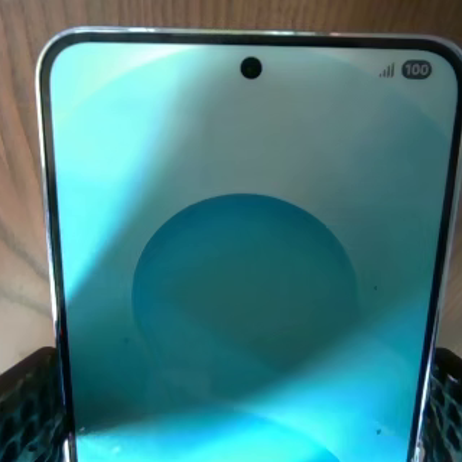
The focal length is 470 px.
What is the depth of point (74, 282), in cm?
8.1
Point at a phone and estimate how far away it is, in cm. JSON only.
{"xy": [251, 150], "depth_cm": 7.4}
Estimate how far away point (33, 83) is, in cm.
17.8
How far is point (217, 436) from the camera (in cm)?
9.2
